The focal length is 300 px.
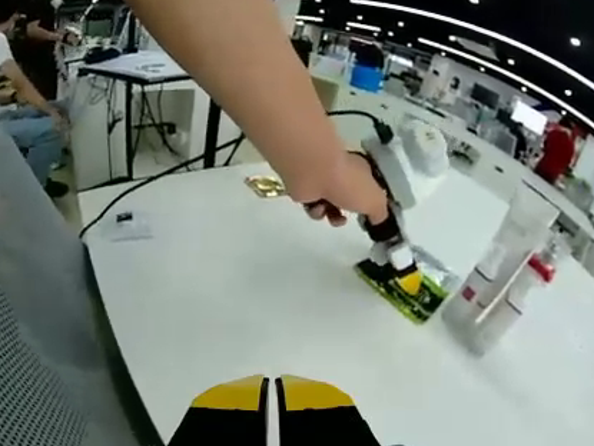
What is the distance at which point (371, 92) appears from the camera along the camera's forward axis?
298.3 centimetres

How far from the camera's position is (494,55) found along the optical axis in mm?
4169

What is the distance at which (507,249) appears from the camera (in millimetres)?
279

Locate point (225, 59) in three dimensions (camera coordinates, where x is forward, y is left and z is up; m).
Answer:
(0.171, 0.044, 0.106)

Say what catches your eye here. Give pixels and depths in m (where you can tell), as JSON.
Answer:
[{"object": "sachet", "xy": [395, 296], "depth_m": 0.353}, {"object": "black cable", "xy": [149, 180]}, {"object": "small gold packet", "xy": [272, 182]}]

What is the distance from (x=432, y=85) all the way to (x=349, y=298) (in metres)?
5.95

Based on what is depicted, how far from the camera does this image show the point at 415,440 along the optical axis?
0.20 metres

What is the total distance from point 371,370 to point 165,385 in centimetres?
18.7

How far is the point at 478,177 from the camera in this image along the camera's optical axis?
2077 mm

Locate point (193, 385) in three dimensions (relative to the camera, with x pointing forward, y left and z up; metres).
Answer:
(0.206, 0.081, -0.129)

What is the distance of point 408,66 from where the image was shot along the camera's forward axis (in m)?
4.99

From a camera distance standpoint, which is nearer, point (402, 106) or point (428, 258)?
point (428, 258)

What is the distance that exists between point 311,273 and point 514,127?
511.2 centimetres

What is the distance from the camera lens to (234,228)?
39.6 cm

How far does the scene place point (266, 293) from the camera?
0.31 m

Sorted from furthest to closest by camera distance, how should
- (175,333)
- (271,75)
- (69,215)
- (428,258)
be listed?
(69,215) > (428,258) > (175,333) > (271,75)

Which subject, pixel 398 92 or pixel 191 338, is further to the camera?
pixel 398 92

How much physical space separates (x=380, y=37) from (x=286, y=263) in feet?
20.05
